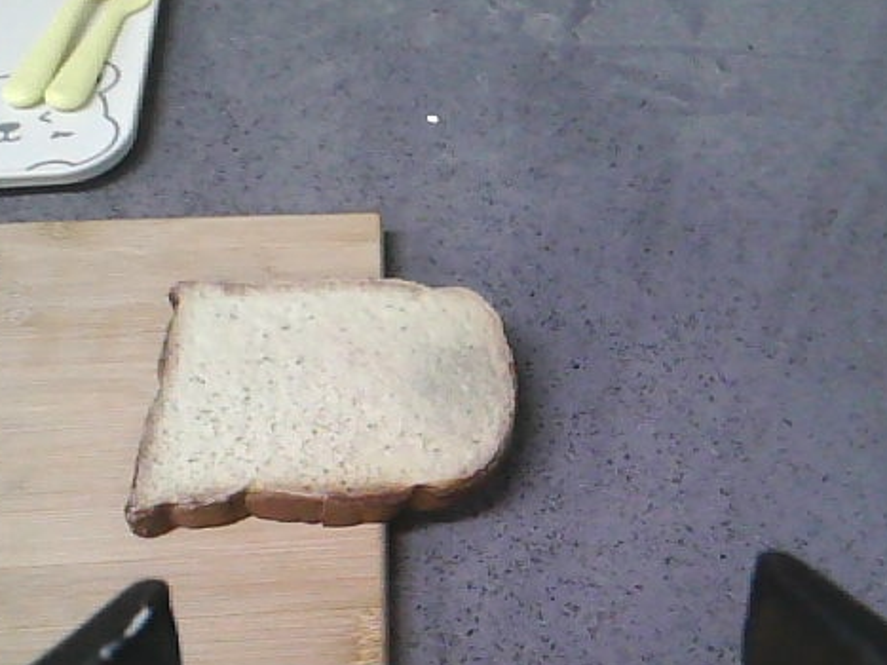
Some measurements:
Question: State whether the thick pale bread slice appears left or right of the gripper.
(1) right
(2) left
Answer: (2)

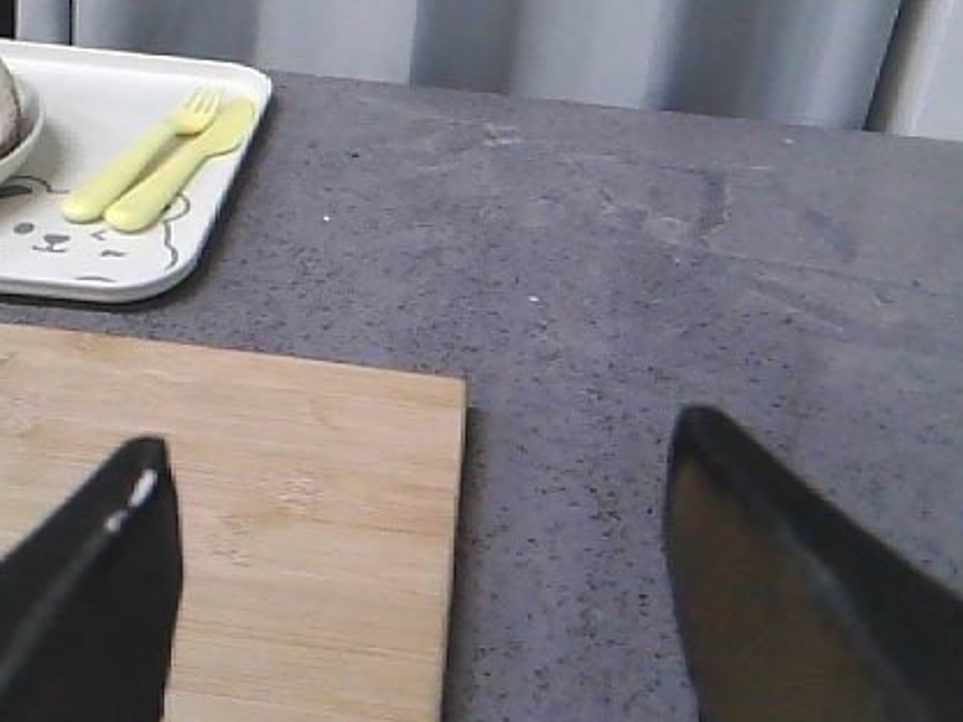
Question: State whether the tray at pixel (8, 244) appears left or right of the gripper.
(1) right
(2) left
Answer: (2)

